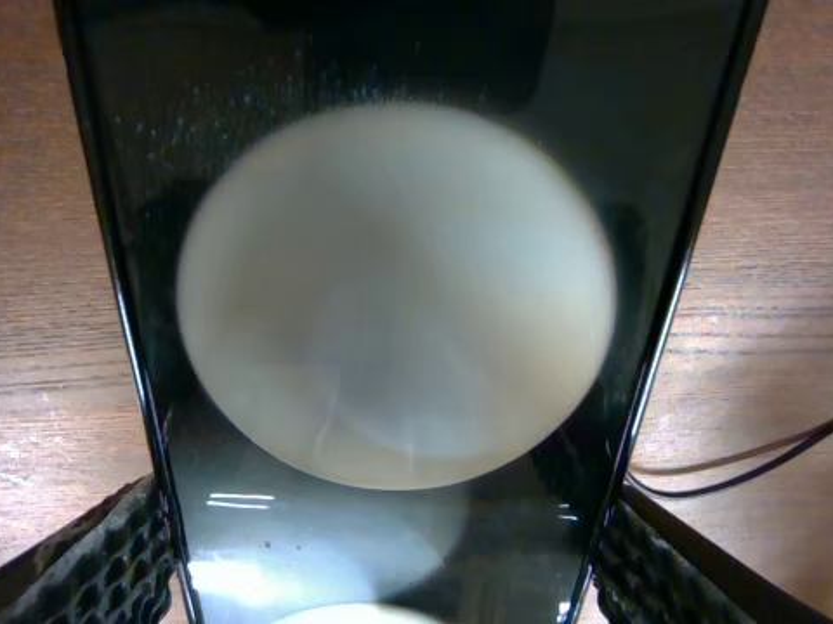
claw tip to the phone @ (396, 312) distance - 40 millimeters.
